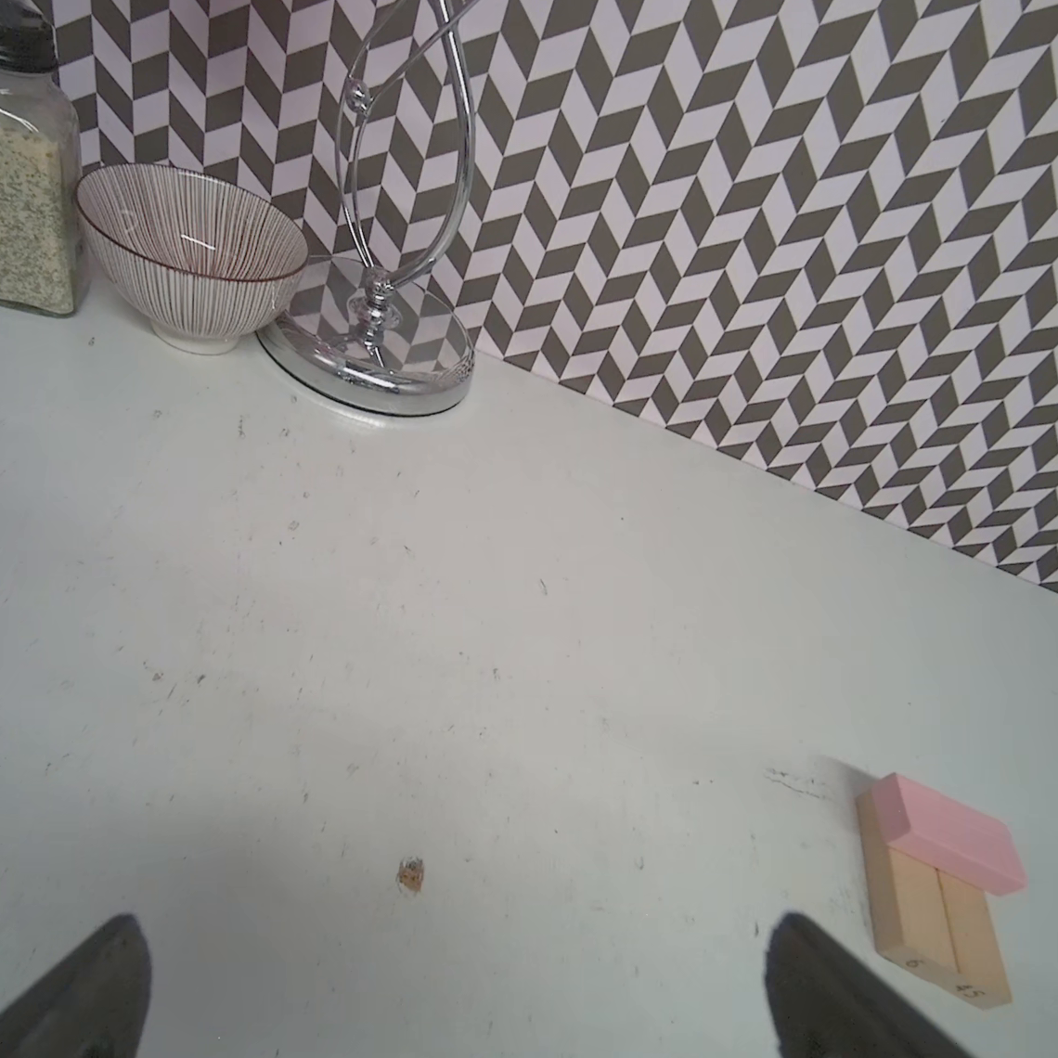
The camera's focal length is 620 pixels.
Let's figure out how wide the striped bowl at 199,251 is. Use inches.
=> 4.7 in
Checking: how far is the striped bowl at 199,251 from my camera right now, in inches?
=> 15.0 in
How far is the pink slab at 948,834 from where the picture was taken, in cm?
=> 28.0 cm
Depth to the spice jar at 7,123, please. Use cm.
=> 27.6 cm
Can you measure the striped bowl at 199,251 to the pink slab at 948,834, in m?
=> 0.489 m
